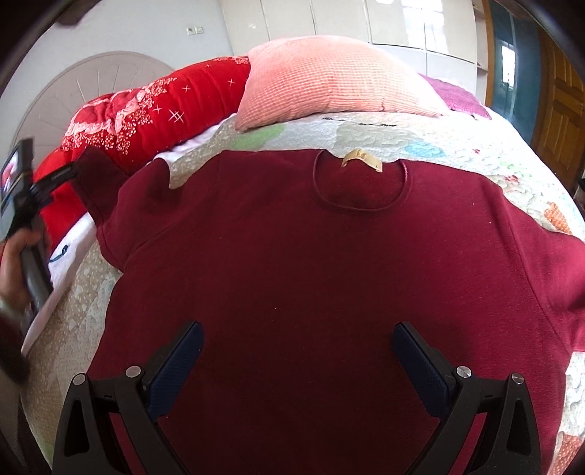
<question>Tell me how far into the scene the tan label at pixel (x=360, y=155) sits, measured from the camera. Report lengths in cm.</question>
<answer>20.6cm.</answer>
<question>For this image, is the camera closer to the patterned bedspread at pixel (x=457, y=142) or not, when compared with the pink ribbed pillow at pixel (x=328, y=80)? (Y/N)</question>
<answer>Y.</answer>
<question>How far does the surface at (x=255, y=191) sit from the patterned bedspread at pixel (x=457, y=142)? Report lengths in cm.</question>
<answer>31.5cm.</answer>
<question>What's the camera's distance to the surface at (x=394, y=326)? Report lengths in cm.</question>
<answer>11.0cm.</answer>
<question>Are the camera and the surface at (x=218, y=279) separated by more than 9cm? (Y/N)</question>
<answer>Y.</answer>
